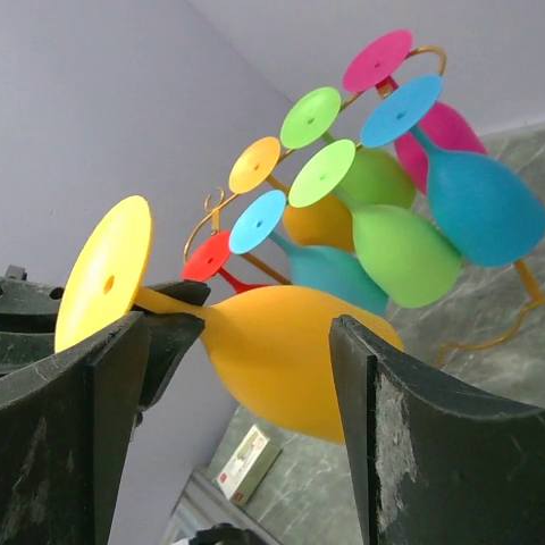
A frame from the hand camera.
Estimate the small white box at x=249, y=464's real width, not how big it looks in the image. 6.0 centimetres
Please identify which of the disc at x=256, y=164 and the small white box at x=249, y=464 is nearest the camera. the disc
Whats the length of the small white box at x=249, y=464 11.3 centimetres
